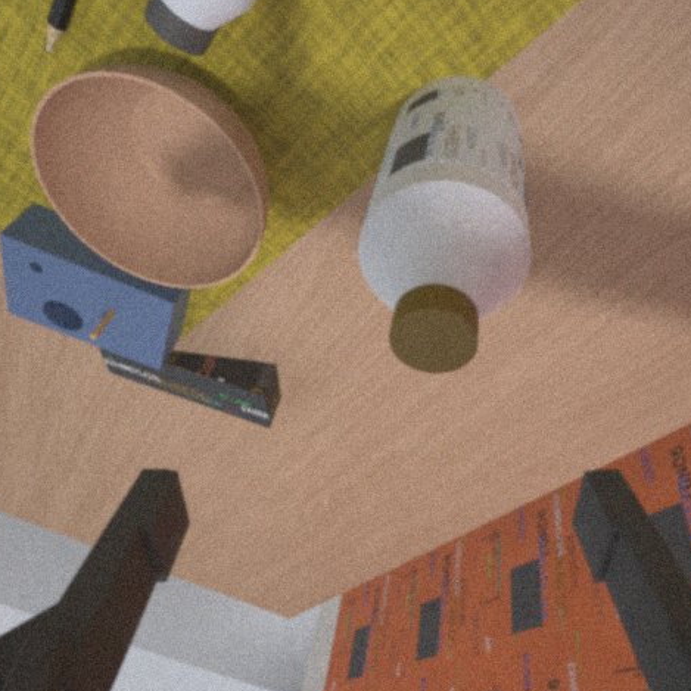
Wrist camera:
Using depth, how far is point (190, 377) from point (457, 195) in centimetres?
31.6 cm.
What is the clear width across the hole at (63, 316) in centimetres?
2.8 cm.
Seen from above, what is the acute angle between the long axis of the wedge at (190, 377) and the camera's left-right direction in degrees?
1°.
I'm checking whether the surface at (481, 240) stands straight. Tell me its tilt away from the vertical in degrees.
34°.
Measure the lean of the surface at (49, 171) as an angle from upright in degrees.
6°.
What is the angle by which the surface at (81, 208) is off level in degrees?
79°.
